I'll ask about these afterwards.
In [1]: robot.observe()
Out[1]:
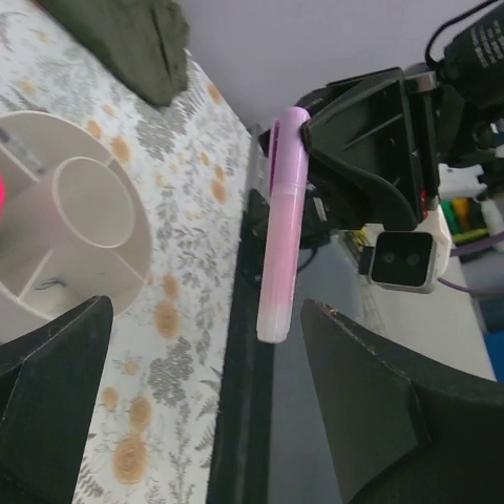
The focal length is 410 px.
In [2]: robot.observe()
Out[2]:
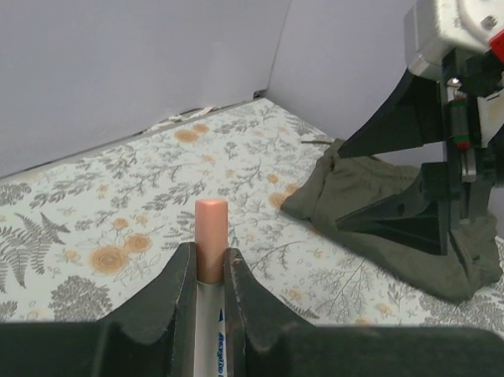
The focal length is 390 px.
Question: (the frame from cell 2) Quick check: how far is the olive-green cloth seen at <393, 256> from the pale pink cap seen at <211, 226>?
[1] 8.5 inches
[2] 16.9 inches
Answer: [2]

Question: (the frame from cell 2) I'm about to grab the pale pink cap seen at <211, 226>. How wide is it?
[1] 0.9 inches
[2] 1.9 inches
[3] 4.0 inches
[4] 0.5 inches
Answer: [4]

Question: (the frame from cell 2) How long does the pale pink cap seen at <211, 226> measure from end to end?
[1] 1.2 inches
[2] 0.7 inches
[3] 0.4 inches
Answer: [1]

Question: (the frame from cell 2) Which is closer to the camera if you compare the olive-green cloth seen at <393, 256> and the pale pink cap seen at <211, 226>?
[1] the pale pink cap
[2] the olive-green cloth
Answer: [1]

